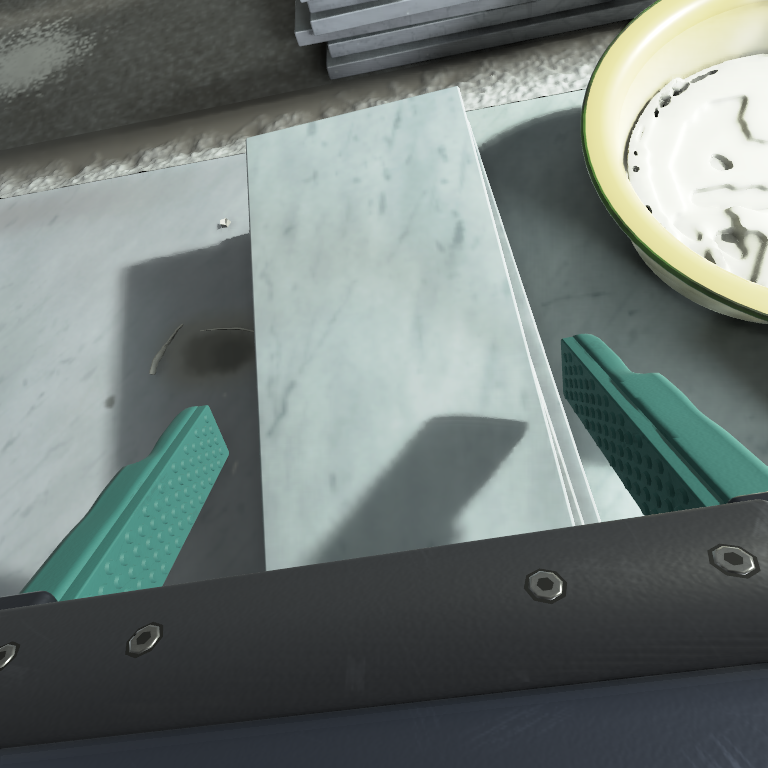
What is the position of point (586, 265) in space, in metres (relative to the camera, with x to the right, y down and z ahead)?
(0.102, -0.060, 0.242)

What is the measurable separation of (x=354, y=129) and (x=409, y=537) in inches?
6.99

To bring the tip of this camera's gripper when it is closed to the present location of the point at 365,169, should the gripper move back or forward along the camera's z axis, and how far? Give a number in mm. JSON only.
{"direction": "forward", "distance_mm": 55}

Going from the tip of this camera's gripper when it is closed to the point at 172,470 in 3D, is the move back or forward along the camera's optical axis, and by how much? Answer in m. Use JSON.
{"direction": "back", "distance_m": 0.025}

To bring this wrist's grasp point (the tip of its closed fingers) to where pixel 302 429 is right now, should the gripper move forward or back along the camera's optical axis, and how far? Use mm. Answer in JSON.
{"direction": "forward", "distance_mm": 21}

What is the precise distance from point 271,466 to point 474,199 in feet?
0.43

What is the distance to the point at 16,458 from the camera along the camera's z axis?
258mm

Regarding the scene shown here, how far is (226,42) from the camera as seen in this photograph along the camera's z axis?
1.178 feet

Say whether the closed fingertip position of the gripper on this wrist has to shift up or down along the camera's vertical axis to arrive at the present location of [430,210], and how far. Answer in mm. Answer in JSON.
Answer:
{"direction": "up", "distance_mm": 76}

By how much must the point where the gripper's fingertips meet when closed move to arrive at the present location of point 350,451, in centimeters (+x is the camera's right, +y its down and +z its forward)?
(-1.2, 1.9, 1.5)

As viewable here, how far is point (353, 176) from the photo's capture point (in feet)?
0.68

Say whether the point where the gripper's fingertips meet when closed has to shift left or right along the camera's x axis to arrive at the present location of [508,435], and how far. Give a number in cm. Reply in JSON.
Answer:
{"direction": "right", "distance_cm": 4.2}

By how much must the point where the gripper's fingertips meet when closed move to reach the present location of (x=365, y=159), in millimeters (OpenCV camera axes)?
(-8, -103, 57)

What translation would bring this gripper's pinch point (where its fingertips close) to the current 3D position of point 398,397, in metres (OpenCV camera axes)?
(0.005, 0.000, 0.019)

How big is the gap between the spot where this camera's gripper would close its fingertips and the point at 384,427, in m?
0.02

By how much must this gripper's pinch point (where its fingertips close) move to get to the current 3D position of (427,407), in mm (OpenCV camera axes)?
(15, 3, 16)

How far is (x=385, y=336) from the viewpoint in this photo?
0.591 ft

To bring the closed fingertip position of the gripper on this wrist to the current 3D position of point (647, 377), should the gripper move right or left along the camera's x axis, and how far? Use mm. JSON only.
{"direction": "right", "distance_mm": 62}

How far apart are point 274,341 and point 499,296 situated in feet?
0.29

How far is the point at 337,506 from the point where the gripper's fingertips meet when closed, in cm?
4.1
